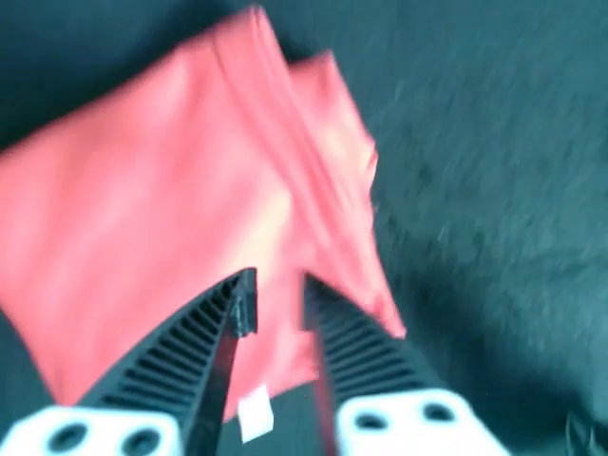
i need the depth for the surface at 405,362 0.088 metres
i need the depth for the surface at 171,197 0.199 metres
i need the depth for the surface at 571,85 0.179 metres
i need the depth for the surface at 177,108 0.196 metres
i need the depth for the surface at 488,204 0.188 metres
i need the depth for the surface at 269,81 0.188 metres
